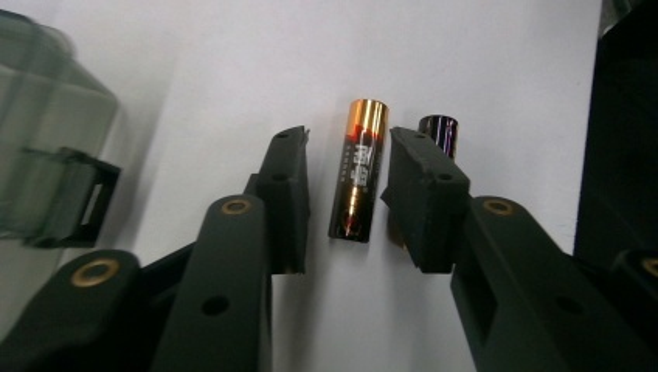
Q1. So how long's the black-and-copper battery @ (357,169)?
a) 15 millimetres b) 27 millimetres c) 49 millimetres
A1. c)

Q2. Looking at the black-and-copper battery @ (357,169), how wide is it?
a) 13 millimetres b) 26 millimetres c) 106 millimetres d) 52 millimetres
A2. a)

Q3. What depth does the camera see the black-and-copper battery @ (357,169) at?
a) 113 millimetres b) 24 millimetres c) 52 millimetres
A3. a)

